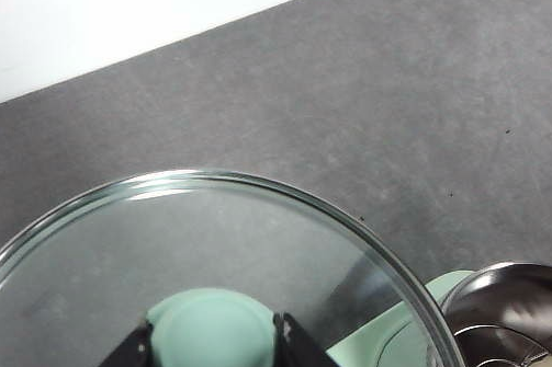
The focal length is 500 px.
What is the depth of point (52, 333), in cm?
16.8
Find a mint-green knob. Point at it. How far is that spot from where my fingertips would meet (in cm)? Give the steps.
Where the fingertips would meet: at (219, 334), depth ≈ 12.3 cm
Mint-green knob: at (213, 335), depth ≈ 10.8 cm
Forward = object depth − fingertip depth = 10.8 − 12.3 = -1.5 cm
Right of the fingertips ≈ -0.1 cm
Down from the fingertips ≈ -0.3 cm
Distance = √(forward² + right² + down²) = √((-1.5)² + (-0.1)² + (-0.3)²) = 1.5 cm
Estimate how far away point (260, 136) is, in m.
0.521
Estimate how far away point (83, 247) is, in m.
0.173
